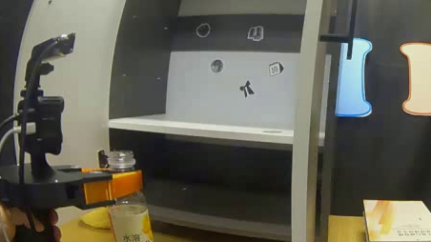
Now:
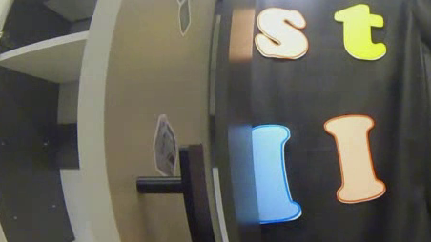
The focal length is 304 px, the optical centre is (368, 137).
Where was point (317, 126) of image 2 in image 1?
[394, 47]
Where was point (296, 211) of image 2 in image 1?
[366, 110]
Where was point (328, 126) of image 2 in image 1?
[403, 48]
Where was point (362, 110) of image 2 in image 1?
out of view
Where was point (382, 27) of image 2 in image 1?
out of view
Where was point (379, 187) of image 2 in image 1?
out of view
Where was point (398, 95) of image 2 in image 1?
out of view
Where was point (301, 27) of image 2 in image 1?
out of view
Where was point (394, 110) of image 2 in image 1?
out of view
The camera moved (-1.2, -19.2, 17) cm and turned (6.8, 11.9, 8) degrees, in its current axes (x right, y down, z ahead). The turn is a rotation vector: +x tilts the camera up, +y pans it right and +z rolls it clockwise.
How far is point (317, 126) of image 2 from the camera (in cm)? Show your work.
In image 1: (394, 47)
Lens distortion: too large to triangulate
Depth ≈ 89.8 cm
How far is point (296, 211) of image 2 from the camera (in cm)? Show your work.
In image 1: (366, 110)
Lens distortion: too large to triangulate
Depth ≈ 77.3 cm
